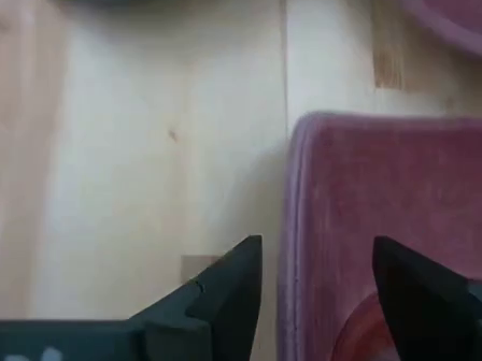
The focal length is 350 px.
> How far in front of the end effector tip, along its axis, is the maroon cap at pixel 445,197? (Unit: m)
0.046
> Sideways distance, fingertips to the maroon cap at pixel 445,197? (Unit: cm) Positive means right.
6.0
